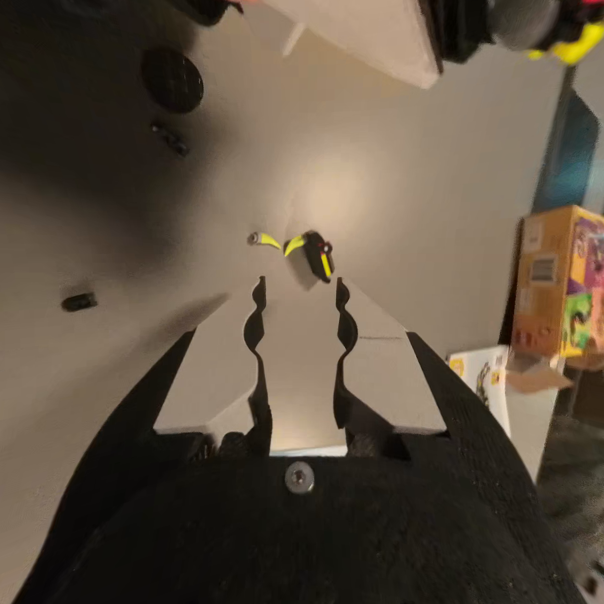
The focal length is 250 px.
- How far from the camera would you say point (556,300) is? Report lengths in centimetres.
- 26.9 centimetres
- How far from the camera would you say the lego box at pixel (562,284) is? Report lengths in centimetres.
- 26.6 centimetres
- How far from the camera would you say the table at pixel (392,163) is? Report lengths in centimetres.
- 21.9 centimetres
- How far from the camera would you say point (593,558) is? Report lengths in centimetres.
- 241.8 centimetres
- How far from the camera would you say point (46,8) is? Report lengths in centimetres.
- 12.6 centimetres
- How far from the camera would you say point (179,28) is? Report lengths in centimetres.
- 14.8 centimetres
